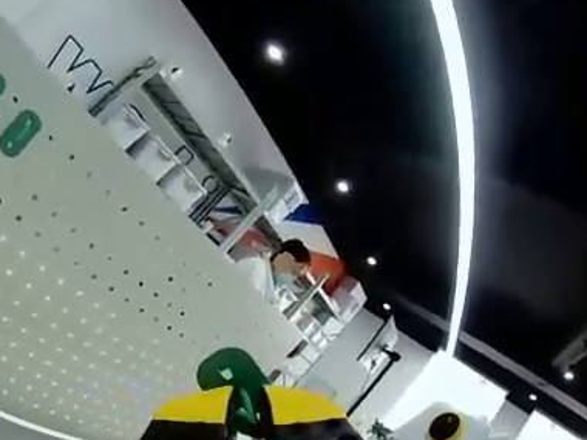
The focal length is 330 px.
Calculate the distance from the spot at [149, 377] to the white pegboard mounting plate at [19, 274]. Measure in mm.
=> 234 millimetres
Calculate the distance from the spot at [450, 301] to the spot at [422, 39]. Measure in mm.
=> 3570 millimetres
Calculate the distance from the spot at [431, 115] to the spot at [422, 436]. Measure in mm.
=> 2615 millimetres
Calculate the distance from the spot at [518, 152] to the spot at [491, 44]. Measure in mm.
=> 836 millimetres
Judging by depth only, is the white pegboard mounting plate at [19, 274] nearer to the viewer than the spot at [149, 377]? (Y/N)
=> Y
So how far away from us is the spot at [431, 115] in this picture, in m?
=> 2.364 metres
